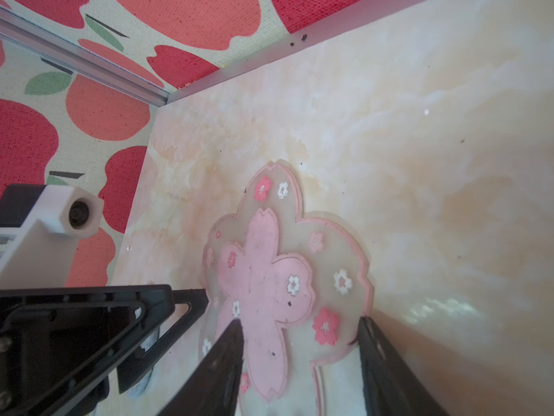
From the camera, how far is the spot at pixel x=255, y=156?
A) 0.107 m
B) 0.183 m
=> B
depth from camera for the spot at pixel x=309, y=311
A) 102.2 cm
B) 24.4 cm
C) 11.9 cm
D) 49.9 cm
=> C
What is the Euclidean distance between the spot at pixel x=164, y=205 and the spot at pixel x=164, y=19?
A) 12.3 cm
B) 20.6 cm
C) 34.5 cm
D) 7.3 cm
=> B
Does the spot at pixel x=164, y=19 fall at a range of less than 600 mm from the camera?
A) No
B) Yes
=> B
